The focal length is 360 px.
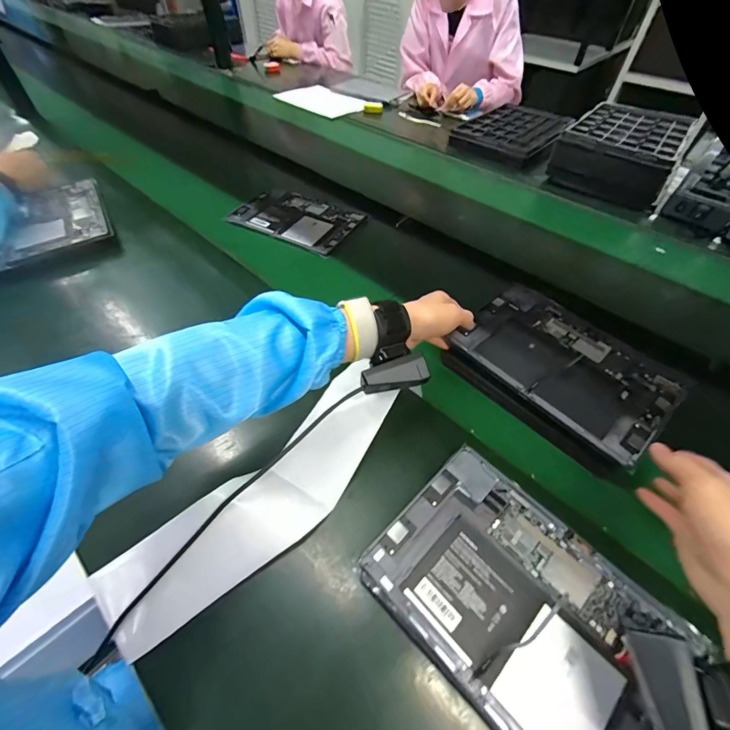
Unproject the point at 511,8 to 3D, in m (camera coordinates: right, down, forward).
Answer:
(0.472, -1.150, 1.172)

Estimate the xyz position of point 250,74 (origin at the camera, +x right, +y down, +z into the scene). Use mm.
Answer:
(-496, -1252, 1567)

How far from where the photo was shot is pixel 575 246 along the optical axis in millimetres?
1036

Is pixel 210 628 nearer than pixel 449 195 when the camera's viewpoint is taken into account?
Yes

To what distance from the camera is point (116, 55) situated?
1802 mm

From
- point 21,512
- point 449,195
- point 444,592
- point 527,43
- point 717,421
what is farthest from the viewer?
point 527,43

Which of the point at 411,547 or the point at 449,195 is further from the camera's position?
the point at 449,195

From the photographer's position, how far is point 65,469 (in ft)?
0.685

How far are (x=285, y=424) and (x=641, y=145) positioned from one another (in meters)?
0.973

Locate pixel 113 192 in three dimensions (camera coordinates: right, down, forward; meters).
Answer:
(-0.557, -0.383, 0.806)

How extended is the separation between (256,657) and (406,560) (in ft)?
0.520

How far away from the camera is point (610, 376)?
17.88 inches

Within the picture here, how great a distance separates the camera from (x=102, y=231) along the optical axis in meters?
0.687

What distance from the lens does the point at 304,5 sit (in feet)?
5.221

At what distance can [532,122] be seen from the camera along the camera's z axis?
1.076m

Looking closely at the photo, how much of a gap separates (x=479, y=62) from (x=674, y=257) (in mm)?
1088

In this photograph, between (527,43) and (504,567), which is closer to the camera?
(504,567)

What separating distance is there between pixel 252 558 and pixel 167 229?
600 mm

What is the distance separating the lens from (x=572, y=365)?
46.3 cm

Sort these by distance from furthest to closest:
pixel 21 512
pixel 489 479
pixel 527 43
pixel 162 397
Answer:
1. pixel 527 43
2. pixel 489 479
3. pixel 162 397
4. pixel 21 512

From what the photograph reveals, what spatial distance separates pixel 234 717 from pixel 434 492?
25.4 cm

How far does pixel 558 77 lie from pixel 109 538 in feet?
9.313

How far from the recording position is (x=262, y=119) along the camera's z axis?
1.300m
